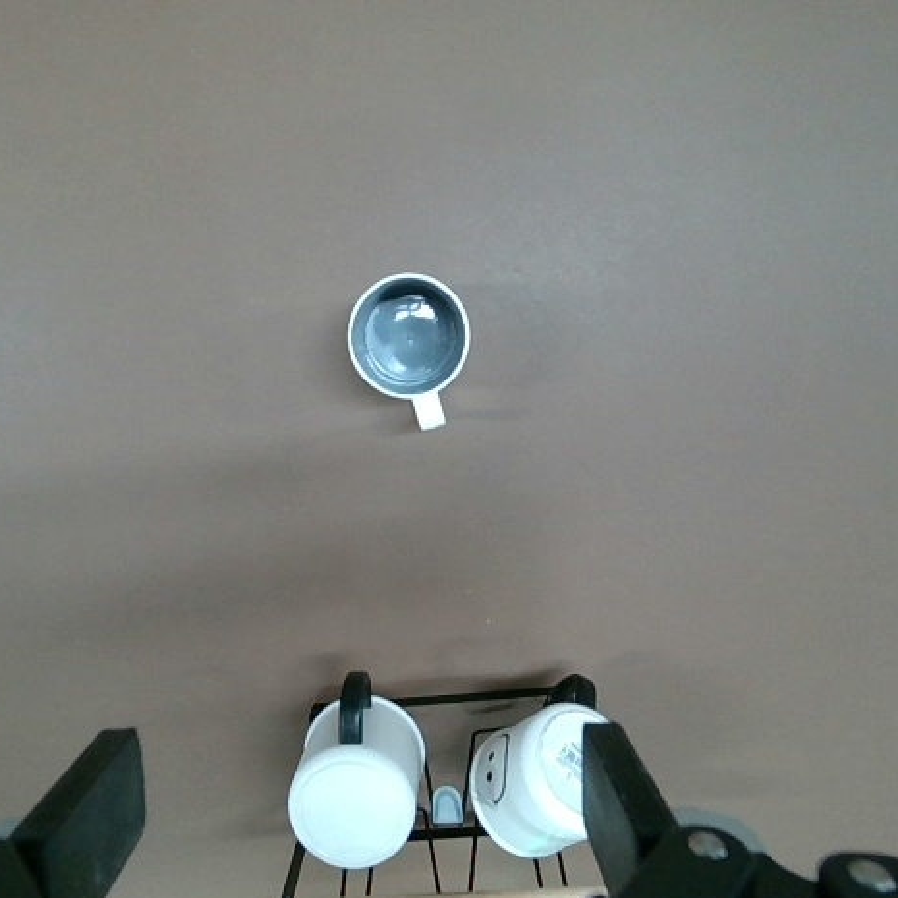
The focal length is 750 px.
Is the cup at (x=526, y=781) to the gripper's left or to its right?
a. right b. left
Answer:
a
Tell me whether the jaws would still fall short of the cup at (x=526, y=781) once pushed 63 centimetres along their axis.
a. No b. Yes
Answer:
a
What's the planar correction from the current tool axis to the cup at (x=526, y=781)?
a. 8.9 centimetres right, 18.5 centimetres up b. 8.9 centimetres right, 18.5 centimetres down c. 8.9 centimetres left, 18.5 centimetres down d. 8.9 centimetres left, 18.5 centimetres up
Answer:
b
